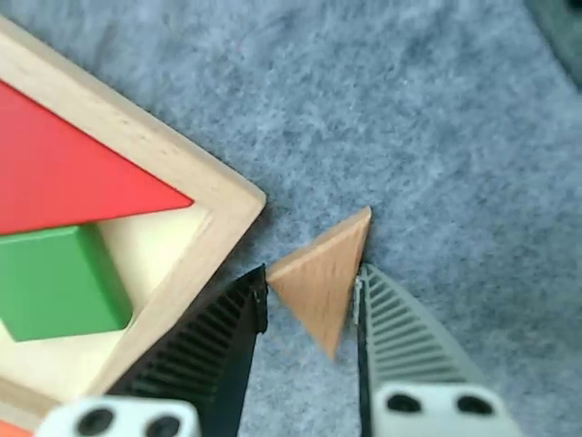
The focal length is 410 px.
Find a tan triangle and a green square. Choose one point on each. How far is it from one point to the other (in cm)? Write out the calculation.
Tan triangle: at (312, 279), depth ≈ 11.3 cm
Green square: at (61, 287), depth ≈ 11.4 cm
Gap across the image ≈ 6.9 cm
Depth gap = 11.4 − 11.3 = 0.1 cm
Total distance = √(gap across the image² + depth gap²) = √(6.9² + 0.1²) = 6.9 cm
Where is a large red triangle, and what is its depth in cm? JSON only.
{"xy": [61, 177], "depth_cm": 9.9}
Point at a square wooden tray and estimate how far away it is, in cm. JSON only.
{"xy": [45, 373], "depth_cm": 14.1}
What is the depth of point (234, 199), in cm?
10.2
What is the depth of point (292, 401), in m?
0.147
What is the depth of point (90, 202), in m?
0.102
